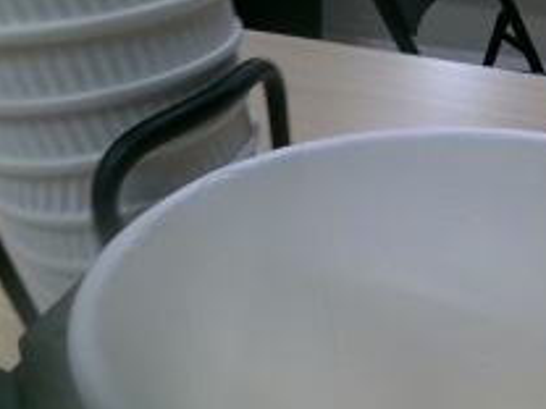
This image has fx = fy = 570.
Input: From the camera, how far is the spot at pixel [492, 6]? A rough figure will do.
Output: About 151 cm.
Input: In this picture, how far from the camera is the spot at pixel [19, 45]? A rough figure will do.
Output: About 12 cm.
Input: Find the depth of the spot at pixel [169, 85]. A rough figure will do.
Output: About 13 cm.
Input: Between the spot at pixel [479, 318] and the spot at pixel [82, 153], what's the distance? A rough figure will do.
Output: About 9 cm.
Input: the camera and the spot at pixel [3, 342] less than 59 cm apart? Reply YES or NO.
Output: YES.
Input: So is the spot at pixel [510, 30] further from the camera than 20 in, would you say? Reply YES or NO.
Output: YES.
